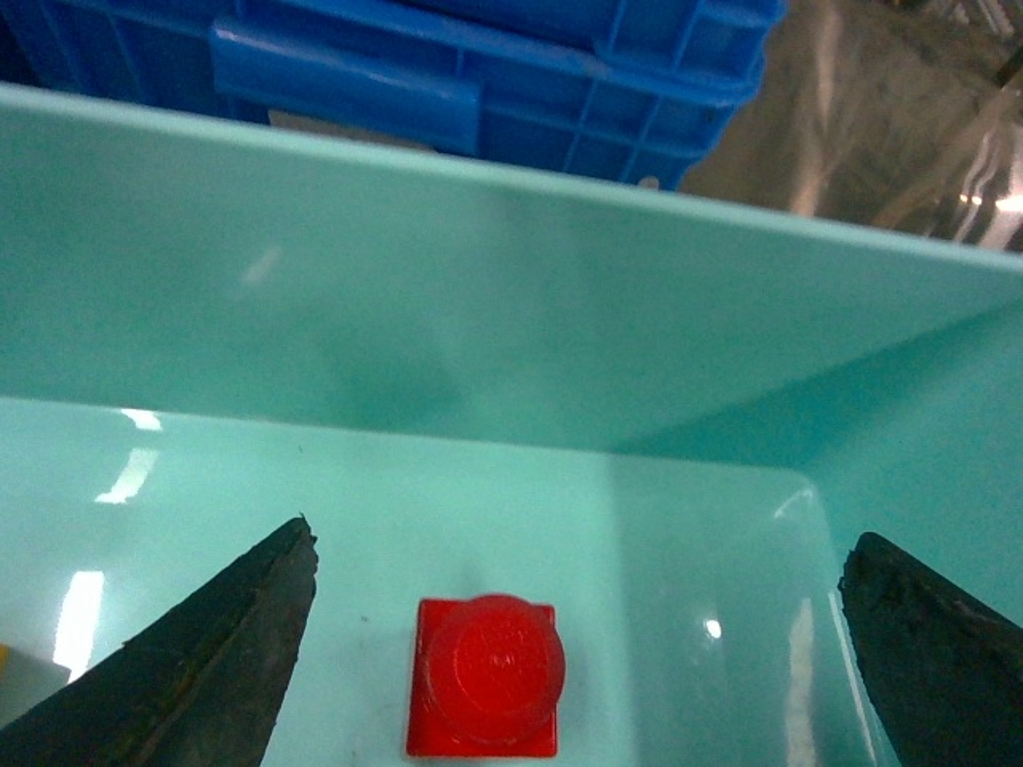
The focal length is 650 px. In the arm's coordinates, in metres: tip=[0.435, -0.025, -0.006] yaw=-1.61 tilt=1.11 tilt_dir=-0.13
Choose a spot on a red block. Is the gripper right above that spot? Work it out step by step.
Red block: pixel (486, 699)
Where the gripper would land: (537, 597)
Error right in the image ≈ -0.009 m
Error up in the image ≈ -0.018 m
Image right, in the arm's axes = (cos(yaw), sin(yaw)) = (cos(-1.61), sin(-1.61)) = (-0.039, -0.999)
Image up, in the arm's axes = (-sin(yaw), cos(yaw)) = (0.999, -0.039)
Move = error right · image right + error up · image up = -0.009 · (-0.039, -0.999) + (-0.018) · (0.999, -0.039) = (-0.018, 0.010) m
Goal = tip + move = (0.435, -0.025) + (-0.018, 0.010) = (0.417, -0.015) m
Length of the move = √((-0.018)² + 0.010²) = 0.021 m
Lined up (within 0.02 m)? 0.021 ≥ 0.02, so no
